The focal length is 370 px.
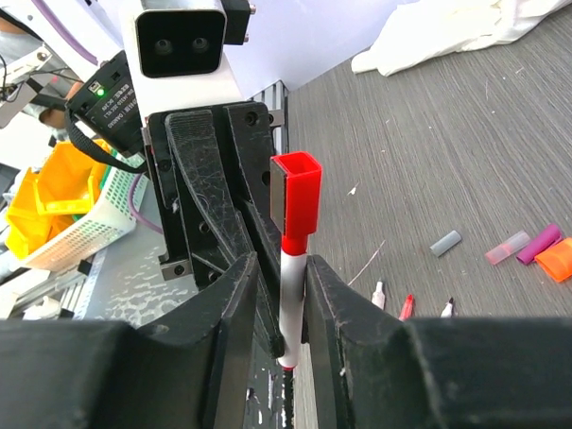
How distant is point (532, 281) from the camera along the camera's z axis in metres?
0.314

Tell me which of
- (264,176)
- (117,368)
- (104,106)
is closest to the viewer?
(117,368)

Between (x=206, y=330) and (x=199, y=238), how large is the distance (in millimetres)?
136

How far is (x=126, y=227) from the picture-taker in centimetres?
77.9

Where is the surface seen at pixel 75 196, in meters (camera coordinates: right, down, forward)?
(-0.482, -0.042, 0.844)

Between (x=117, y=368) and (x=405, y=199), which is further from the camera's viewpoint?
(x=405, y=199)

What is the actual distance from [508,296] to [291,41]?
1.954 feet

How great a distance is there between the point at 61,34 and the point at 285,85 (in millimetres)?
521

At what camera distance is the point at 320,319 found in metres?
0.087

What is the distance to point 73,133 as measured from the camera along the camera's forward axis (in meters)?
0.241

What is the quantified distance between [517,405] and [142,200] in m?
0.884

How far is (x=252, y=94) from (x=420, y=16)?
0.378 metres

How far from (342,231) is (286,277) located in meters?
0.340

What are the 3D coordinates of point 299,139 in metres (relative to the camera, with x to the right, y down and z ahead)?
(0.023, -0.128, 0.632)

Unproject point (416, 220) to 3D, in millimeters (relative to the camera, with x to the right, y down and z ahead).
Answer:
(145, 7, 412)

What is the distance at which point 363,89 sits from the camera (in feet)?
1.984

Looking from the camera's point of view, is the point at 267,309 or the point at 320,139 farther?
the point at 320,139

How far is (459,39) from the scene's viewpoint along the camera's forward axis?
1.650 ft

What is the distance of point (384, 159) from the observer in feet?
1.617

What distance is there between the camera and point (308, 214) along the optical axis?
0.113 meters

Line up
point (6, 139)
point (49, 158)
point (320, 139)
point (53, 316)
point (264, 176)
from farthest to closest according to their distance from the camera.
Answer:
1. point (6, 139)
2. point (49, 158)
3. point (53, 316)
4. point (320, 139)
5. point (264, 176)

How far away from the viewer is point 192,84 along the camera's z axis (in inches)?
7.85

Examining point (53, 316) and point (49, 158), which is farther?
point (49, 158)
